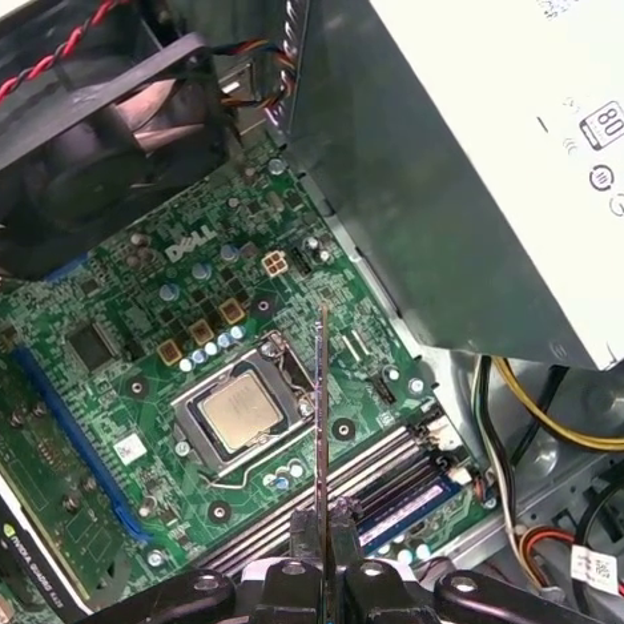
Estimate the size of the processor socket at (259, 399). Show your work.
True size: about 6.8 cm
Edges: (191, 446), (304, 369)
Size in the image = sqrt((304 - 191)^2 + (446 - 369)^2) = 137 px
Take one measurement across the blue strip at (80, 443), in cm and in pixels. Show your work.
True size: about 11.5 cm
Edges: (17, 347), (145, 542)
Size in the image = sqrt((145 - 17)^2 + (542 - 347)^2) = 233 px
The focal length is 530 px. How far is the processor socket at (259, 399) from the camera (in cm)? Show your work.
Depth = focal length * true size / size in the image = 530 * 6.8 / 137 = 26.3 cm
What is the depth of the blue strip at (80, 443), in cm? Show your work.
Depth = focal length * true size / size in the image = 530 * 11.5 / 233 = 26.2 cm
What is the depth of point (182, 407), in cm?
26.0
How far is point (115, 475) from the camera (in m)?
0.263
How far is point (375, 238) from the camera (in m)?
0.241
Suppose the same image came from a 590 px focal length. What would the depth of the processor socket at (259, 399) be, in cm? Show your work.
Depth = focal length * true size / size in the image = 590 * 6.8 / 137 = 29.3 cm
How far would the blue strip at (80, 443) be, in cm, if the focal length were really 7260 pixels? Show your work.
Depth = focal length * true size / size in the image = 7260 * 11.5 / 233 = 358.3 cm
